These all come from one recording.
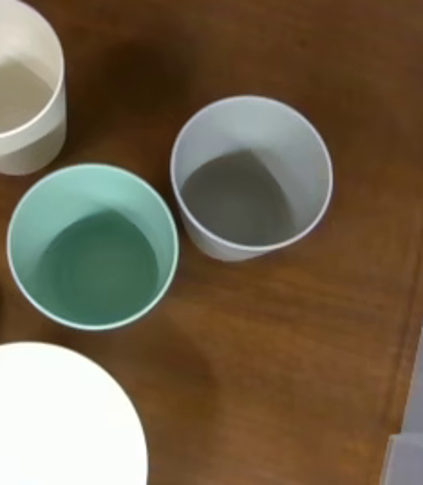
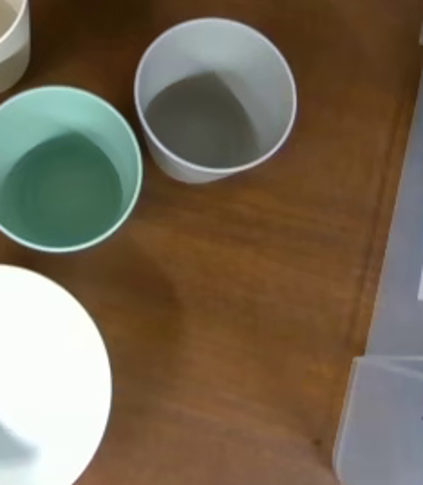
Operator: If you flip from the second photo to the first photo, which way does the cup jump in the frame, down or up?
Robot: Down.
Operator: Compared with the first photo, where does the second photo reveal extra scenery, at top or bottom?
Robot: Bottom.
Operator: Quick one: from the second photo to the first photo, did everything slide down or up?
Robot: Down.
